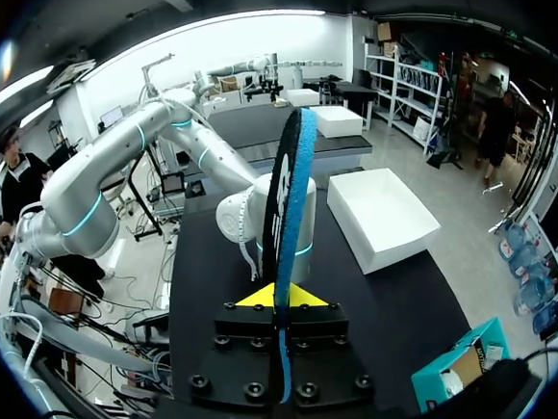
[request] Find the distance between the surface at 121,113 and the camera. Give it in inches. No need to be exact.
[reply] 128
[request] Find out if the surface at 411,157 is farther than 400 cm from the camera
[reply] nope
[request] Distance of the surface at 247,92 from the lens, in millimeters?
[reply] 3107
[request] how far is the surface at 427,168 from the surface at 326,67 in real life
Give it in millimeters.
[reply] 3108
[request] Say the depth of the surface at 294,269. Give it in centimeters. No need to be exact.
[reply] 33
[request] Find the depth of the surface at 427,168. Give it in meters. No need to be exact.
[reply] 2.40
